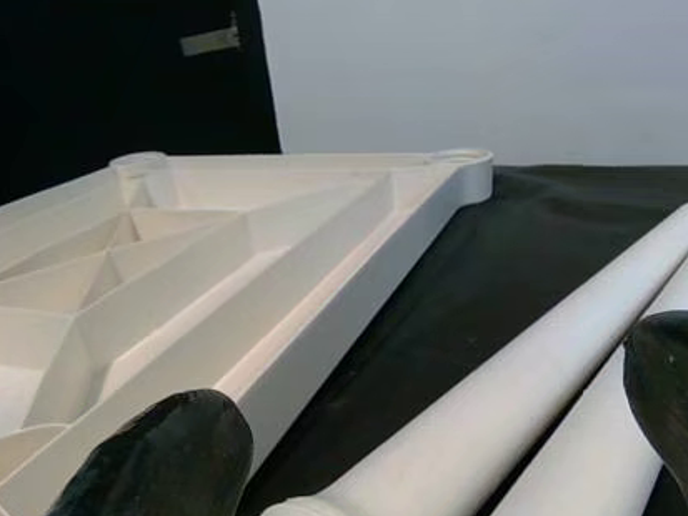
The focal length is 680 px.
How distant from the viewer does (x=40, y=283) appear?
36.0cm

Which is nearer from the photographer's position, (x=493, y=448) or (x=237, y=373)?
(x=493, y=448)

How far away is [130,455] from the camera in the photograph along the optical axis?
2.85 inches

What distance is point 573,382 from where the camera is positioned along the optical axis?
227 mm

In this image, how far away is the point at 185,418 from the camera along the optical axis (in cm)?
8.4

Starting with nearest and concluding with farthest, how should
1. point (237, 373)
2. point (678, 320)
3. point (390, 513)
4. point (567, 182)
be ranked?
point (678, 320) → point (390, 513) → point (237, 373) → point (567, 182)

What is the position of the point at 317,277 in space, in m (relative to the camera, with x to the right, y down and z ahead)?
(-0.014, 0.011, 0.364)

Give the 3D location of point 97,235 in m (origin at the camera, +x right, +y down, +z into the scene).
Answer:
(-0.164, -0.014, 0.458)

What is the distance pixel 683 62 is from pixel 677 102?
34 mm

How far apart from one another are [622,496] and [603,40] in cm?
55.8

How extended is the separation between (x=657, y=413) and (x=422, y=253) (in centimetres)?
33.5

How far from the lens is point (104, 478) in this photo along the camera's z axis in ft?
0.226

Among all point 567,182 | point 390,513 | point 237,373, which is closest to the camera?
point 390,513

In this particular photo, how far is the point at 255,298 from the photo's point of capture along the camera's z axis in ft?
0.993

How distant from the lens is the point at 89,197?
20.21 inches

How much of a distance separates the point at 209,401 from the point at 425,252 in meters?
0.347

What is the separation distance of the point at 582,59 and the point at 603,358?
0.462 m

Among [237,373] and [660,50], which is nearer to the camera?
[237,373]

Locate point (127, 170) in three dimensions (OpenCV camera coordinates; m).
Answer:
(-0.175, -0.070, 0.560)

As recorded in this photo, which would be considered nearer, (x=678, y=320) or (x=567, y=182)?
(x=678, y=320)

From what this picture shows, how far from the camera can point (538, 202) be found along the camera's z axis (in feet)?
1.574

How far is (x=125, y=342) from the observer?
1.048ft

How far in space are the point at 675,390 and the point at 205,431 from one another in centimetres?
6.1
